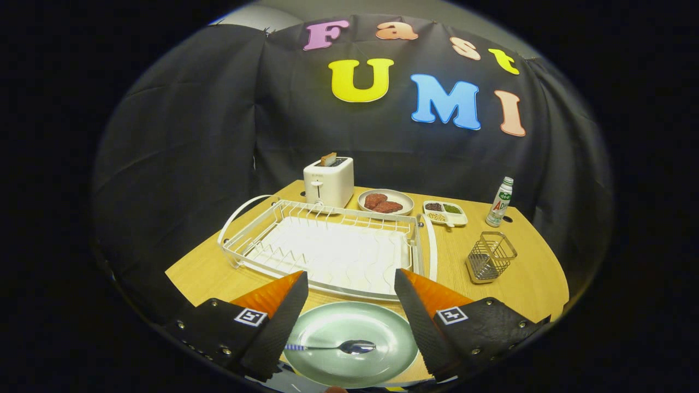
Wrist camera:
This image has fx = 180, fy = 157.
real distance the spot at pixel [300, 158] to the emptied dish rack @ [327, 248] (mm): 625
nearer to lens (the spot at pixel [440, 100] / the emptied dish rack @ [327, 248]): emptied dish rack @ [327, 248]
the spot at pixel [405, 97] distance from lens (mm): 663
